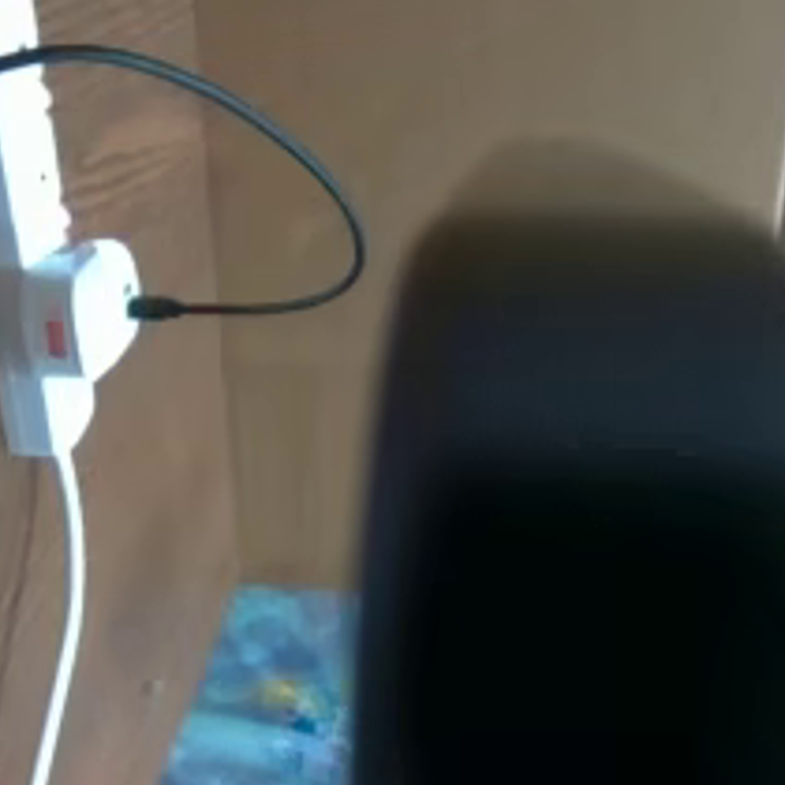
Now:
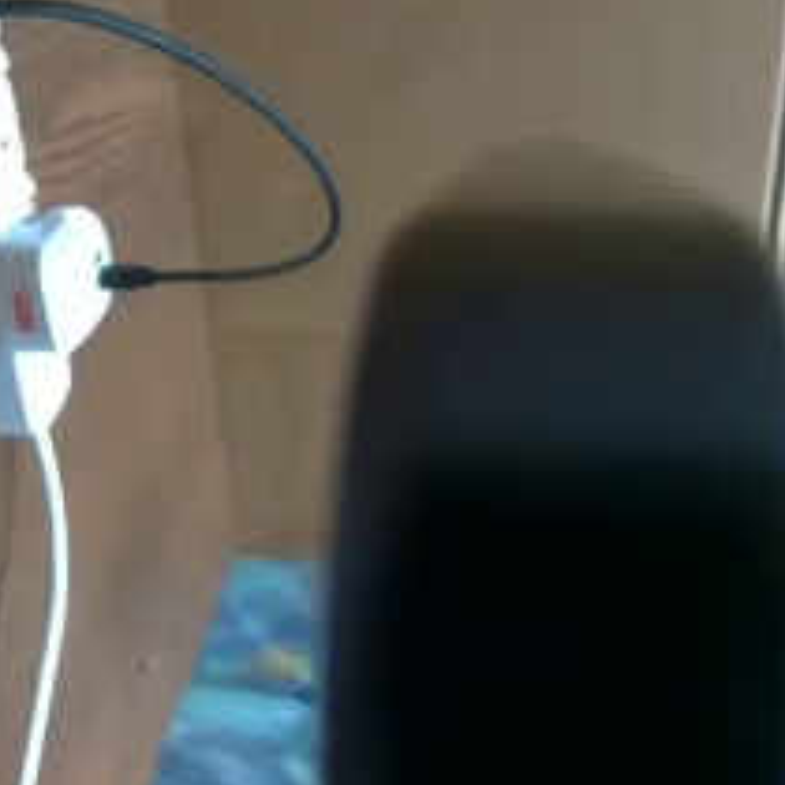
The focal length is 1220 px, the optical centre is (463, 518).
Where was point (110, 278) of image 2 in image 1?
[138, 309]
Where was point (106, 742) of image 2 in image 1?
[109, 760]
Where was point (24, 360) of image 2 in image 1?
[52, 385]
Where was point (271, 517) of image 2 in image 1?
[274, 549]
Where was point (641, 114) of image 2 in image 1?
[651, 168]
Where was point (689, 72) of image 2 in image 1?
[700, 130]
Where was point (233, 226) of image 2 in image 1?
[251, 262]
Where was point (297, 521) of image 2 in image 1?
[301, 552]
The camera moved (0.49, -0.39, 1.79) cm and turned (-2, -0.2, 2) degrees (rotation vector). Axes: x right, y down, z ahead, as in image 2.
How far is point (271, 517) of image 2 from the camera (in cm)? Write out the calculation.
Match in image 1: (274, 549)
Lens distortion: small
With the camera's turn undone = (274, 549) rotated by (2, 0.2, -2) degrees = (279, 513)
Shift in x = 279 - 271 = 8 px, too small to triangulate
Estimated depth ≈ 104.5 cm
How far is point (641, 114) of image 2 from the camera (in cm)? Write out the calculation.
Match in image 1: (651, 168)
Lens distortion: small
With the camera's turn undone = (651, 168) rotated by (2, 0.2, -2) degrees = (644, 115)
Shift in x = 644 - 641 = 3 px, too small to triangulate
Estimated depth ≈ 85.2 cm
